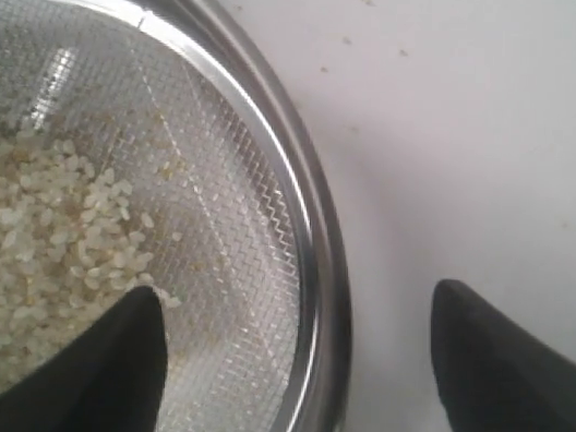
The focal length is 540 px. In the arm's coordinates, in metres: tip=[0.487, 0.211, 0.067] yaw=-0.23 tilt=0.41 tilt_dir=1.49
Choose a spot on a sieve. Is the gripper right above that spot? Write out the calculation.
Sieve: pixel (126, 64)
Spot straight below the gripper: (295, 315)
Error right in the picture ≈ -0.057 m
Error up in the picture ≈ 0.079 m
Picture right, in the arm's axes = (cos(yaw), sin(yaw)) = (cos(-0.23), sin(-0.23)) = (0.974, -0.228)
Picture up, in the arm's axes = (-sin(yaw), cos(yaw)) = (0.228, 0.974)
Move = error right × picture right + error up × picture up = -0.057 × (0.974, -0.228) + 0.079 × (0.228, 0.974) = (-0.038, 0.090) m
Goal = tip + move = (0.487, 0.211) + (-0.038, 0.090) = (0.449, 0.301) m
Length of the move = √((-0.038)² + 0.090²) = 0.098 m
Lined up (within 0.02 m)? 0.098 ≥ 0.02, so no
